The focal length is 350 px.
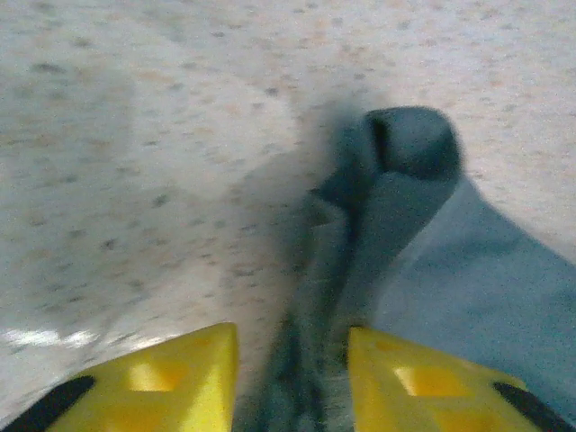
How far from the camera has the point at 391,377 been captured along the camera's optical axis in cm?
6.5

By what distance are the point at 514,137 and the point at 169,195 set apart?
0.18 metres

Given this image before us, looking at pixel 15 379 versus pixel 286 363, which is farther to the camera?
pixel 286 363

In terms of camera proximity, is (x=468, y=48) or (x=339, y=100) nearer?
(x=339, y=100)

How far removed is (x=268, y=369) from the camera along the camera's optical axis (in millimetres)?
140

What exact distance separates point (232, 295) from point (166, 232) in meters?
0.03

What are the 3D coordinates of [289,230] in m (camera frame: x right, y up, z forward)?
(0.001, -0.006, 0.129)

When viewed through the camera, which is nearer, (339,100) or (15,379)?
(15,379)

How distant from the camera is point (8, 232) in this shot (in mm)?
86

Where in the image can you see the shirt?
[468,261]

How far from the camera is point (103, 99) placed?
90 millimetres

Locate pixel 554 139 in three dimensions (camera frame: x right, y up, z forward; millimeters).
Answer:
(162, 46, 210)

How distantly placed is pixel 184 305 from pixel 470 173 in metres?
0.15

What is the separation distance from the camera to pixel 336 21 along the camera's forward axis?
0.12 meters

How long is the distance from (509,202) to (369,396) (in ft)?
0.58

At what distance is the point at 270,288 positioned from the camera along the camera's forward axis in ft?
0.43

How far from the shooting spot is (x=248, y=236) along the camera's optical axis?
0.397 ft

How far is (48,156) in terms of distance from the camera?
87 mm
